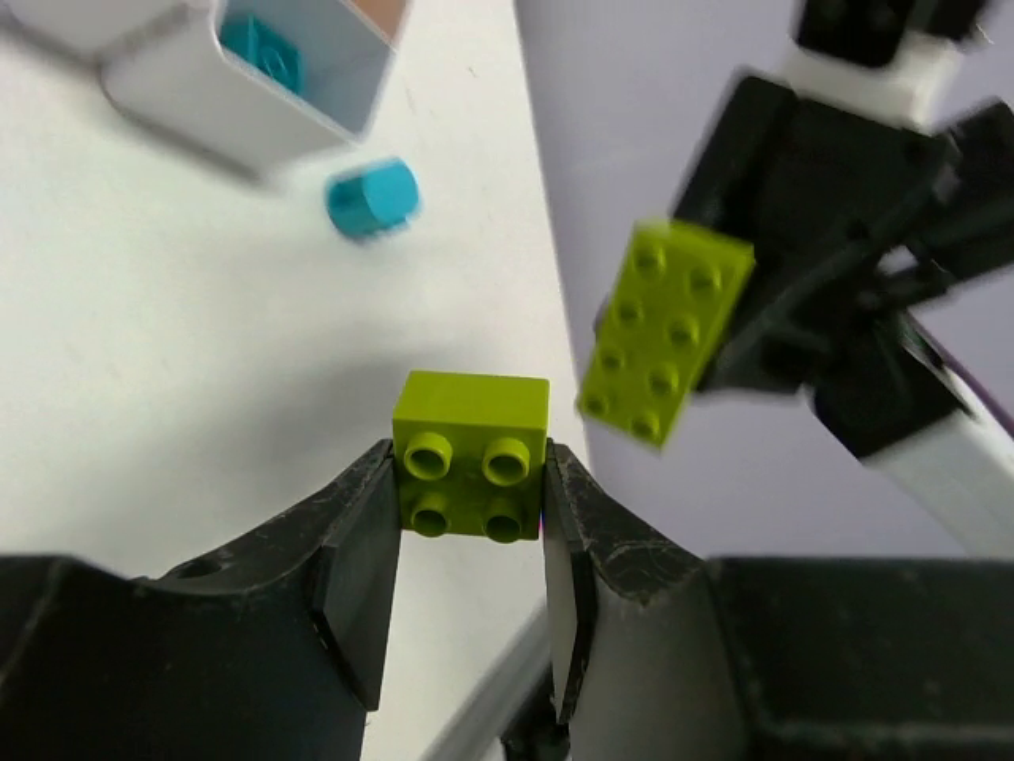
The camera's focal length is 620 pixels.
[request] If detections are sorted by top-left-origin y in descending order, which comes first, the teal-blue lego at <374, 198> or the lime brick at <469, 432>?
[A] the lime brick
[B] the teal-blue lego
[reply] [A]
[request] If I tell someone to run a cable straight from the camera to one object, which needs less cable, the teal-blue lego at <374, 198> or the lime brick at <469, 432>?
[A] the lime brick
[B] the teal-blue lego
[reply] [A]
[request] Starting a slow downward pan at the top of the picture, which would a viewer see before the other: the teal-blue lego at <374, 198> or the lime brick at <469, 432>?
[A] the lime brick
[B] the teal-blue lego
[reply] [B]
